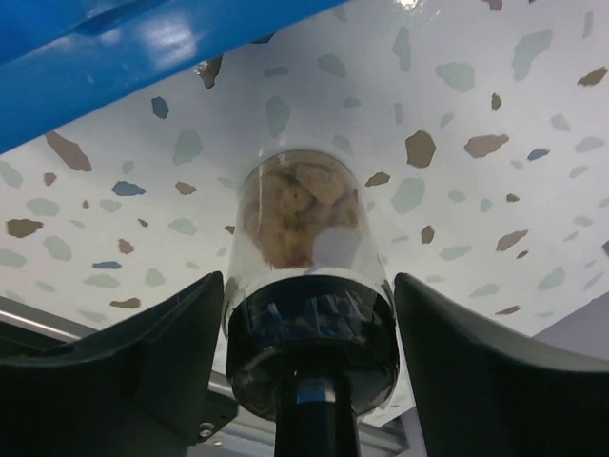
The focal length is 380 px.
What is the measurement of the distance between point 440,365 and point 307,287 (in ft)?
0.151

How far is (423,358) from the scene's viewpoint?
100mm

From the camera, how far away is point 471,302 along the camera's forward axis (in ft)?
0.885

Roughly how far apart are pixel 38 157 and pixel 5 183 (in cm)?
2.5

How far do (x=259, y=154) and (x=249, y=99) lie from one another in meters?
0.028

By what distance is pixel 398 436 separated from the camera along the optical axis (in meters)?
0.403

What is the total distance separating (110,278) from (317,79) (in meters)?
0.170

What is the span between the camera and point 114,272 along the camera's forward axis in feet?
0.742

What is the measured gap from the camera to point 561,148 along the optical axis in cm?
19.7

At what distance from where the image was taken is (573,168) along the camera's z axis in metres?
0.206

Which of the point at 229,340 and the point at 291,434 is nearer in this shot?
the point at 291,434

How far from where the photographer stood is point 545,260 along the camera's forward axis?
0.818 feet

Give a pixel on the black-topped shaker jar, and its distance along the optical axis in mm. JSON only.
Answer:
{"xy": [304, 214], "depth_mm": 148}

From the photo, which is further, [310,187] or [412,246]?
[412,246]

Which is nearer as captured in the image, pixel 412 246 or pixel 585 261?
pixel 412 246

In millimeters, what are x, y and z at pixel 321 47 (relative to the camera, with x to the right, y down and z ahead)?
(4, -80, 158)

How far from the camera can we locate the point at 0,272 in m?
0.219

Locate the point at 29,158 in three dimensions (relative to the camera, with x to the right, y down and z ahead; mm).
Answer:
(-135, -36, 178)

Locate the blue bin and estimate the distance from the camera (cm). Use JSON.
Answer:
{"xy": [143, 56], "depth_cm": 5.4}
